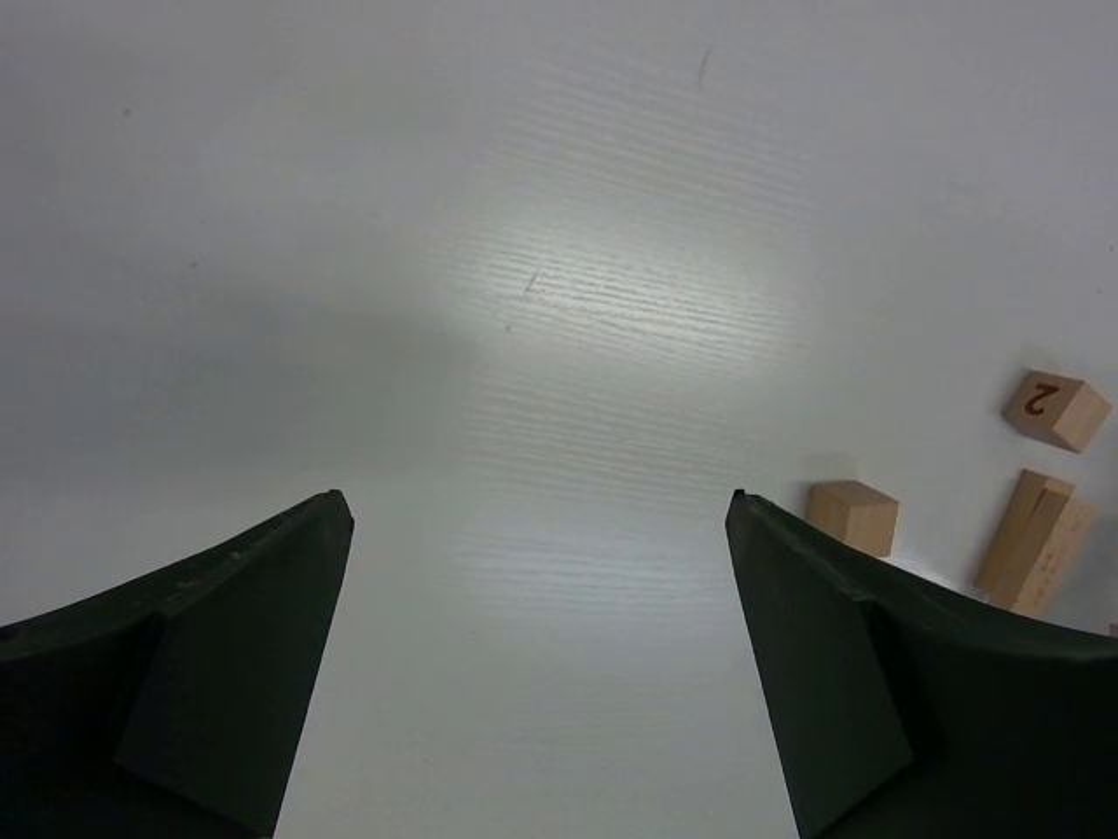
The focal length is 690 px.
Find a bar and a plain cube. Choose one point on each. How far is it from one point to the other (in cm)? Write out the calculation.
Bar: pixel (1033, 537), depth ≈ 37.7 cm
Plain cube: pixel (853, 518), depth ≈ 32.5 cm
Offset across the image ≈ 12.5 cm
Depth offset = 37.7 - 32.5 = 5.2 cm
Straight-line distance = √(offset across the image² + depth offset²) = √(12.5² + 5.2²) = 13.5 cm
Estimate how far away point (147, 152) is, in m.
0.231
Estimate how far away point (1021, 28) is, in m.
0.311
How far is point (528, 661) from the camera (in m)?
0.328
